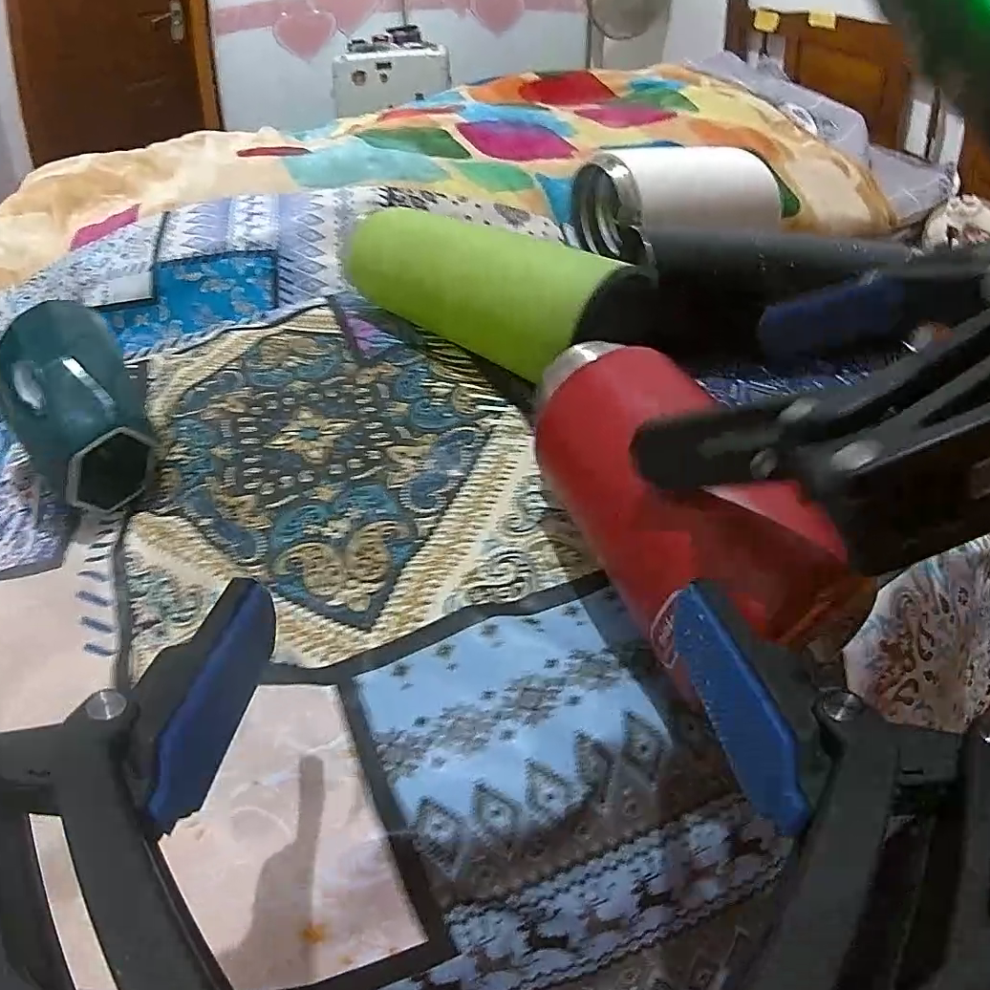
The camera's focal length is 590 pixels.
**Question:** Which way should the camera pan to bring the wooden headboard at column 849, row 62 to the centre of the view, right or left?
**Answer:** Right.

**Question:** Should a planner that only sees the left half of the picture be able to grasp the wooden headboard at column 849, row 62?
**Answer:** No.

